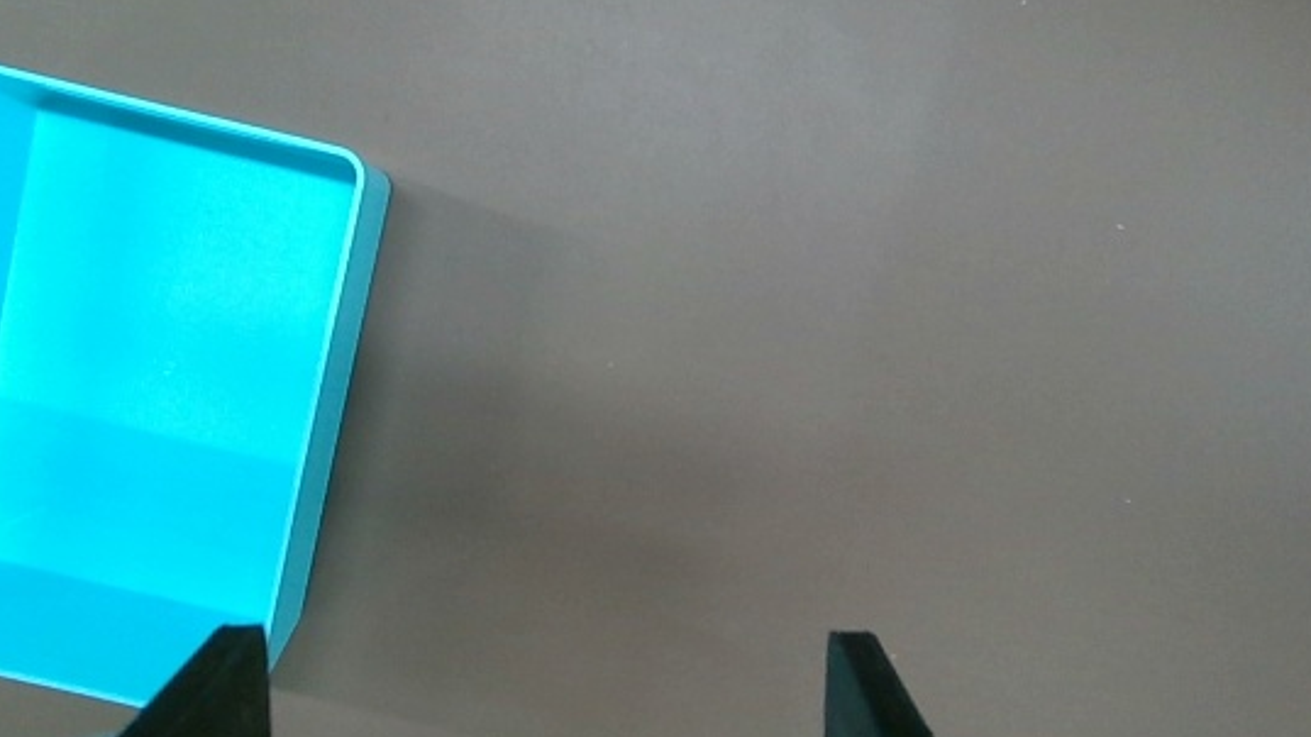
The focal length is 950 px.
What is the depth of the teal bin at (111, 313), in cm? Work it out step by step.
Physical size ≈ 33.7 cm
Opposite edges: (29, 680), (150, 104)
Size in pixels = √((150 − 29)² + (680 − 104)²) = 589 px
Distance from the camera = focal length × physical size ÷ size in pixels = 950 × 33.7 ÷ 589 = 54.4 cm
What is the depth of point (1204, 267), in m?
0.591
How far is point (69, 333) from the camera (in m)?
0.592
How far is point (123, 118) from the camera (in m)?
0.578
